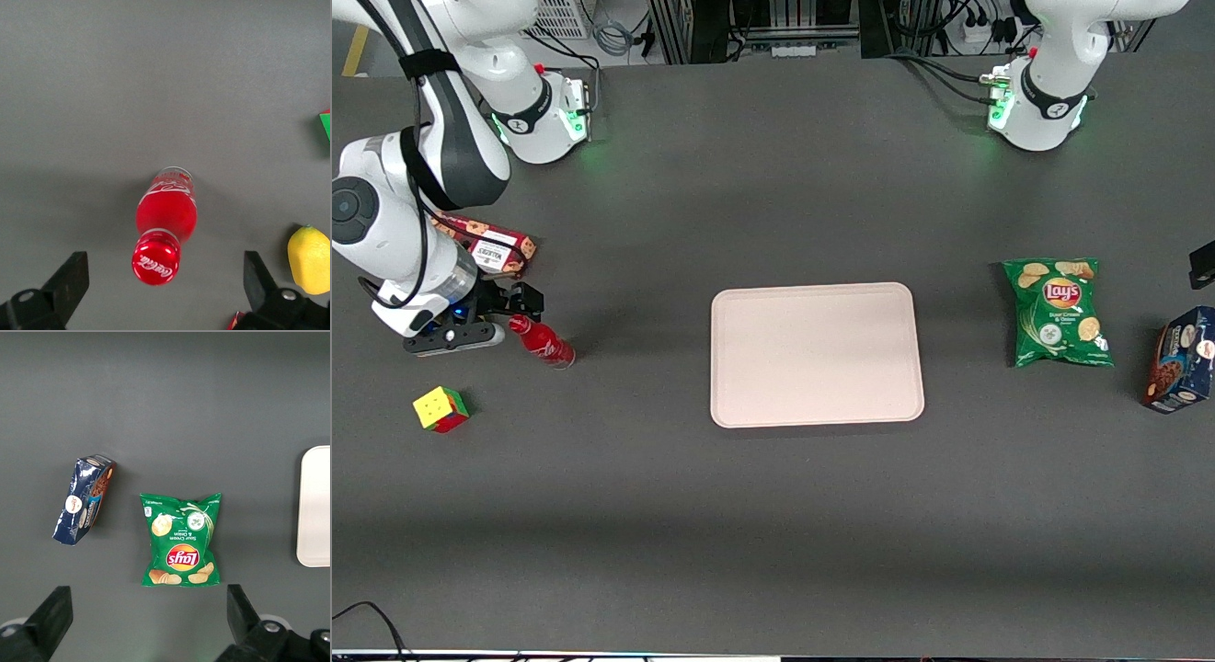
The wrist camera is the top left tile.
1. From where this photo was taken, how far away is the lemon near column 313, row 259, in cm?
About 29.6 cm.
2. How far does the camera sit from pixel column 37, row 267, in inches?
About 14.4 in.
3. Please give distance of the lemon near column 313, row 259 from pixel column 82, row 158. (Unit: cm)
About 30.3 cm.
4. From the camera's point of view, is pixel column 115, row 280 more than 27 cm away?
Yes.
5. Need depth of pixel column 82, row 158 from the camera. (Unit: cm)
About 33.9 cm.
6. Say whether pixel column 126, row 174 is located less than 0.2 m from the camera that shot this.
No.
